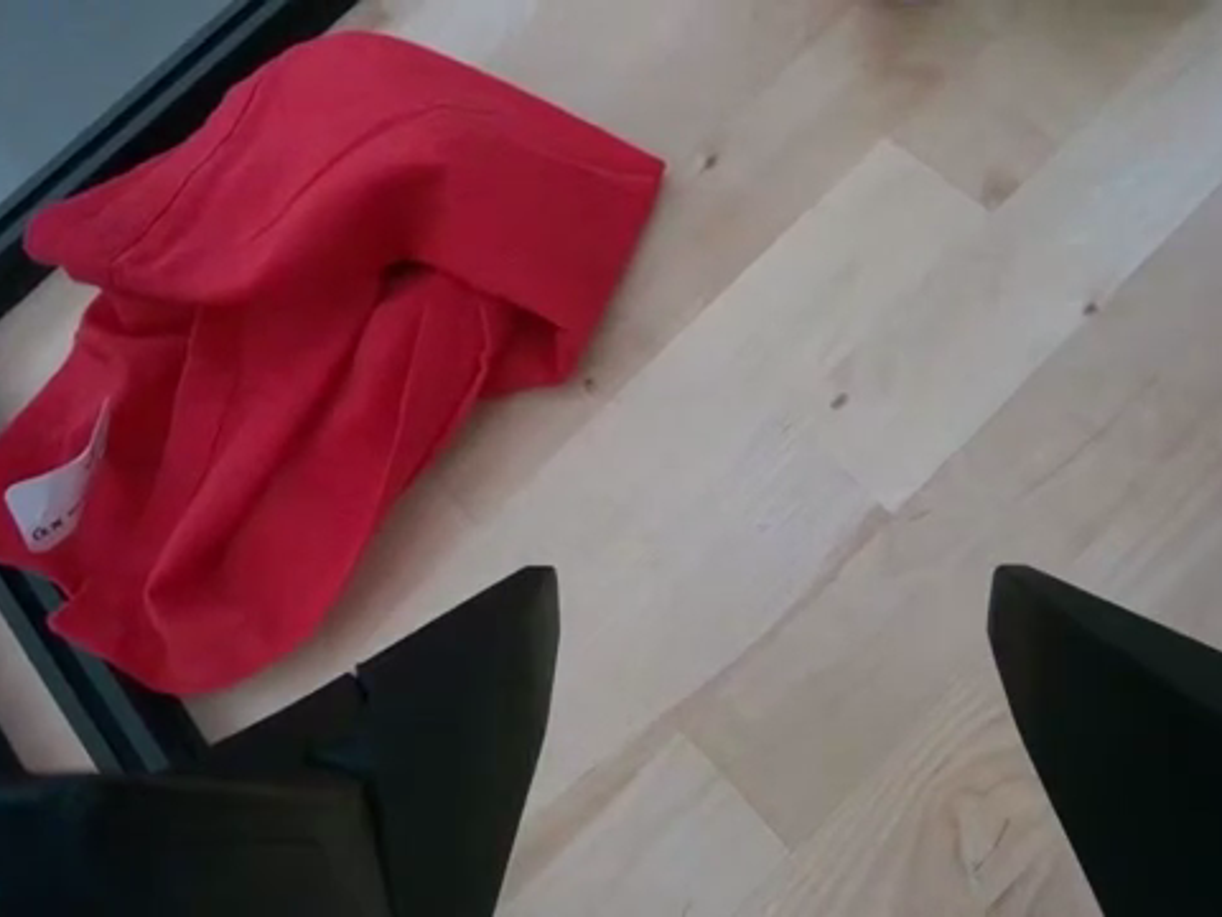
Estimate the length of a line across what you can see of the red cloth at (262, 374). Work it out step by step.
Real size ≈ 22.3 cm
Endpoints: (115, 662), (428, 52)
Size in pixels = √((428 − 115)² + (662 − 52)²) = 686 px
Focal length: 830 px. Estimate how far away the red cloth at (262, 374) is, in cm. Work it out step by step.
Depth = focal length × real size ÷ size in pixels = 830 × 22.3 ÷ 686 = 27.0 cm
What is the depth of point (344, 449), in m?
0.263
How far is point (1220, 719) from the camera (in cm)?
6.6
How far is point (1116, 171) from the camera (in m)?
0.272
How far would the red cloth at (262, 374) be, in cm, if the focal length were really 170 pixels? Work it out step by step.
Depth = focal length × real size ÷ size in pixels = 170 × 22.3 ÷ 686 = 5.5 cm
